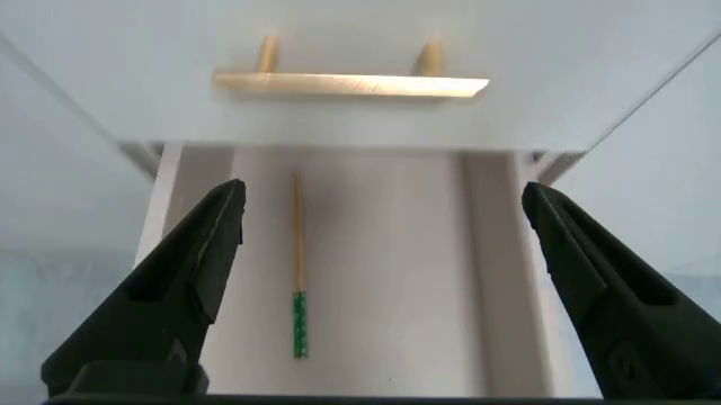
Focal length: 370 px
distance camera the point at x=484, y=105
Maybe 28.2 centimeters.
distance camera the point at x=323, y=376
Maybe 42.9 centimeters.
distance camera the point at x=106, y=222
Maybe 44.9 centimeters.
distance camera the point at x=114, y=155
Maybe 31.6 centimeters.
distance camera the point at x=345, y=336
Maybe 44.8 centimeters.
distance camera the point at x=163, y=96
Maybe 25.4 centimeters.
